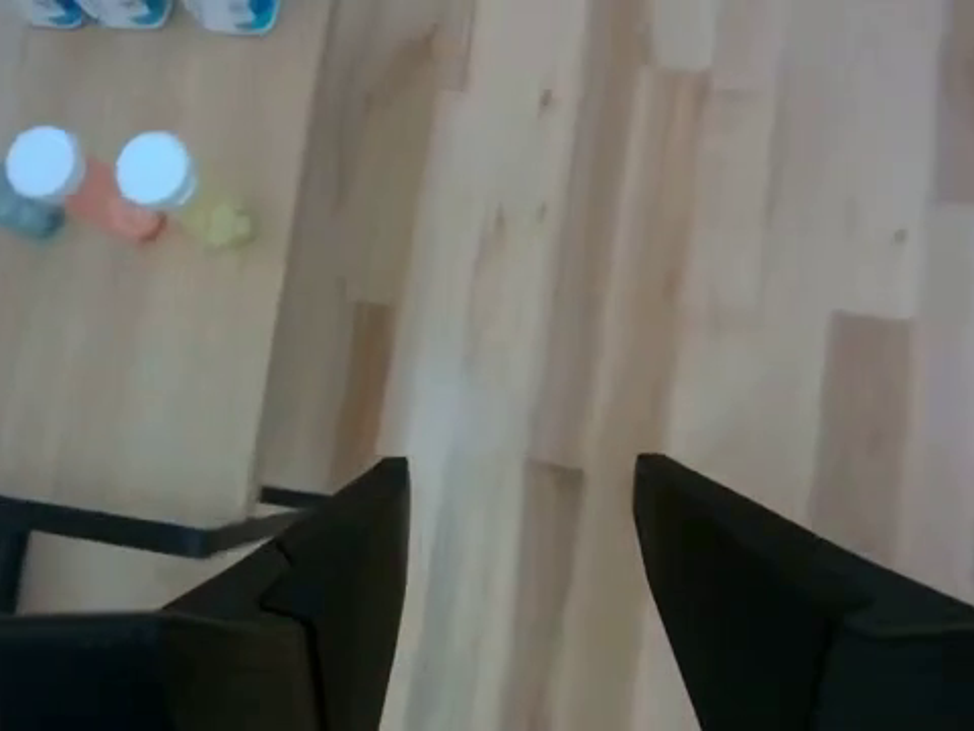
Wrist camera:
Prompt: What's the approach-axis offset to the shelf board near (90, 348) from the fingertips? Give it in inches.
Response: about 6.9 inches

Prompt: Where is the shelf board near (90, 348) left-right relative to the gripper fingers, and how far? Give it in inches.
Response: left by 6.8 inches

